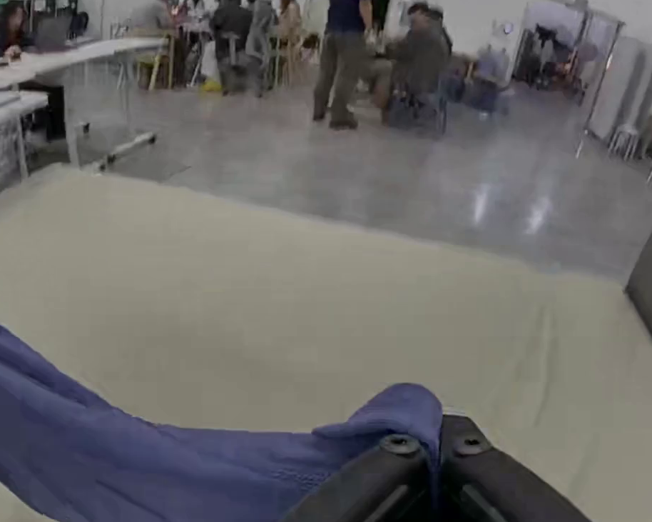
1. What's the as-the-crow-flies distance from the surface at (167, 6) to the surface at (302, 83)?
Around 2.08 metres
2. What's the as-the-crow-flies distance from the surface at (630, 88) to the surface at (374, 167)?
Around 4.55 metres
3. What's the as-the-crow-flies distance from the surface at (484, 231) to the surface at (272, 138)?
Around 1.85 metres
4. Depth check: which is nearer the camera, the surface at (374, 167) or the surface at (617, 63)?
The surface at (374, 167)
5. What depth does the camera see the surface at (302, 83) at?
Around 5.17 metres
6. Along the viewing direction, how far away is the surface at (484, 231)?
Around 2.35 metres
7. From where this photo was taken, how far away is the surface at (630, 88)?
Around 4.33 metres
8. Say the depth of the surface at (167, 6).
Around 3.83 metres
